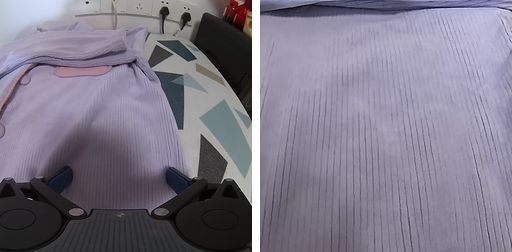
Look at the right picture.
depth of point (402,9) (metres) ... 0.258
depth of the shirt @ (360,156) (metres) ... 0.171
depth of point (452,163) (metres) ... 0.172
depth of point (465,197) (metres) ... 0.158
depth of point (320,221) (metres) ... 0.145
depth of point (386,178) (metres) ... 0.163
